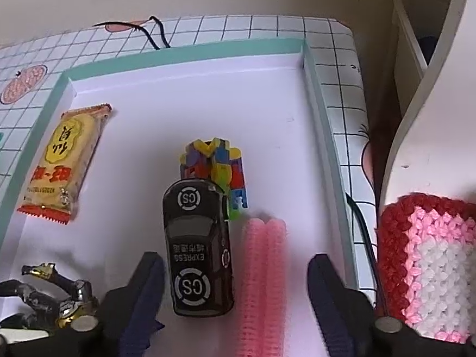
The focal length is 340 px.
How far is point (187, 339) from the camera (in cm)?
16.6
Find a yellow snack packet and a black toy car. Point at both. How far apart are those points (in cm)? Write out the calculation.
Yellow snack packet: at (58, 174), depth ≈ 21.4 cm
Black toy car: at (194, 204), depth ≈ 16.3 cm
Gap across the image ≈ 10.5 cm
Depth gap = 21.4 − 16.3 = 5.1 cm
Straight-line distance = √(gap across the image² + depth gap²) = √(10.5² + 5.1²) = 11.7 cm
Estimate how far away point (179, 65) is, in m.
0.29
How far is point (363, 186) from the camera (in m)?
0.21
